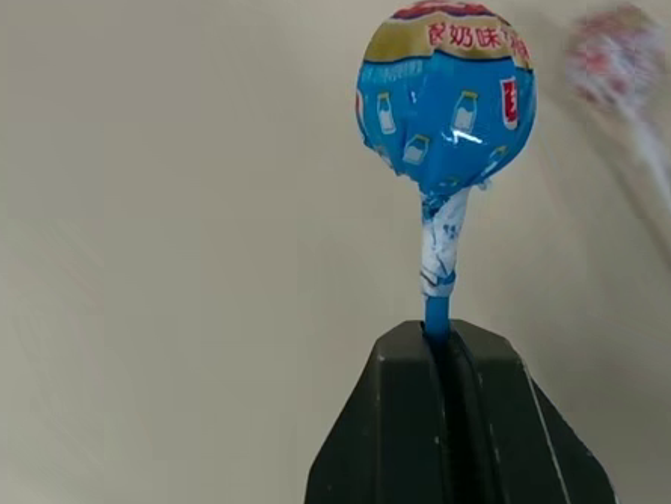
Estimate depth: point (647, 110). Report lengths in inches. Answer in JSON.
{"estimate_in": 6}
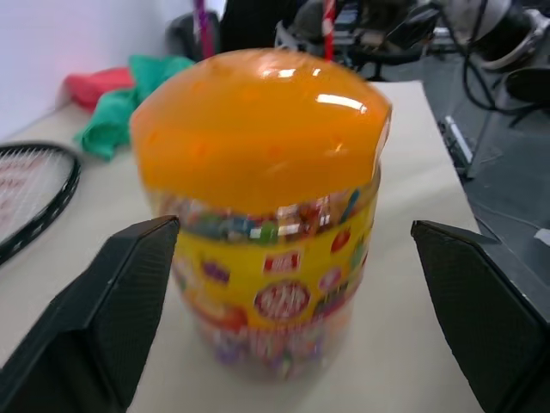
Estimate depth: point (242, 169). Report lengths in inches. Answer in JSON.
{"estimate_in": 4}
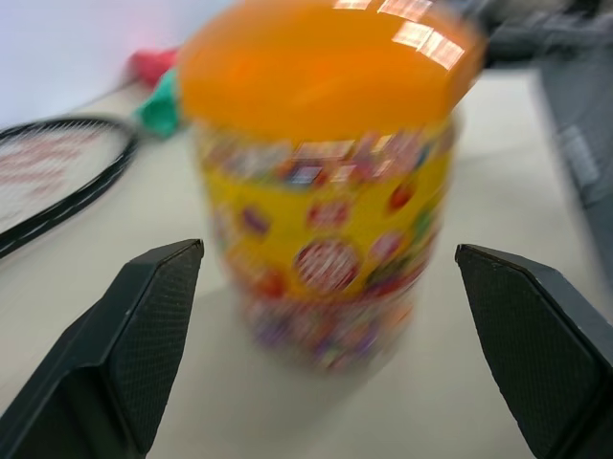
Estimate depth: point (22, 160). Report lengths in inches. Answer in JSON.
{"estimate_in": 16}
